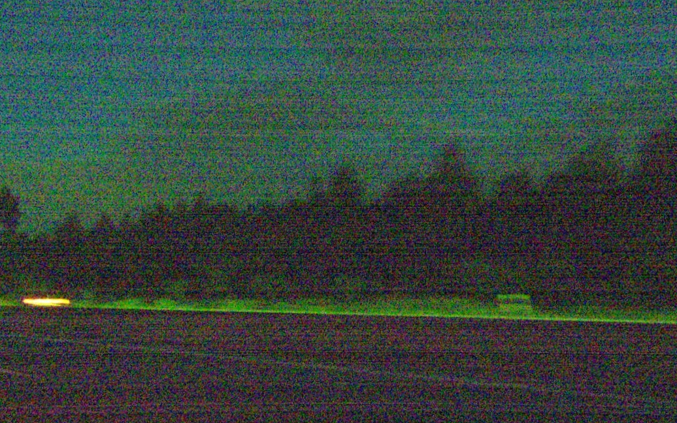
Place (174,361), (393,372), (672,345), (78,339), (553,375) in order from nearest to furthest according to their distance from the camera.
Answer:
(672,345), (553,375), (393,372), (174,361), (78,339)

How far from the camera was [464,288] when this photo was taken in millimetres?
42495

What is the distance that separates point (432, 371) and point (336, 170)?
6346 cm

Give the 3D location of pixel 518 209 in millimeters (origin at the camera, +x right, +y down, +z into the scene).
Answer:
(15826, -147, 57221)

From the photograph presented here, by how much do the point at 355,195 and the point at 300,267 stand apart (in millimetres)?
11687

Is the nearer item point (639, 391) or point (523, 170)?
point (639, 391)

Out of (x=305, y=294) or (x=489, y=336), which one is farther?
(x=305, y=294)

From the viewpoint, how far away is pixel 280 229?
77052 mm

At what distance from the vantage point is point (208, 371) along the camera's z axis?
11238mm

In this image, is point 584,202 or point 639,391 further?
point 584,202

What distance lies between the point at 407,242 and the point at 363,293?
23914 mm

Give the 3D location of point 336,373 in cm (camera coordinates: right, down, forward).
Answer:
(-2, 261, 1058)

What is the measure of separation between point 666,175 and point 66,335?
4295cm

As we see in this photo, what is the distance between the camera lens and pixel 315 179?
3106 inches

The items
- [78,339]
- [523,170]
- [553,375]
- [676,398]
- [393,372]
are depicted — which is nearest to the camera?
[676,398]

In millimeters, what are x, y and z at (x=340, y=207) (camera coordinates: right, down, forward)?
(284, -368, 71763)

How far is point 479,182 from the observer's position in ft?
213

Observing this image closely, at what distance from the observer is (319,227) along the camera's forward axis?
79.7m

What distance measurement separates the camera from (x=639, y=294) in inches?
1385

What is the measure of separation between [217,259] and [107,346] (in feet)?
209

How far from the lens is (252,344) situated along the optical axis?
14.6 m

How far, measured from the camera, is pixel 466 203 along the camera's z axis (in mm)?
62085

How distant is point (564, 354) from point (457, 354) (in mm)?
1883
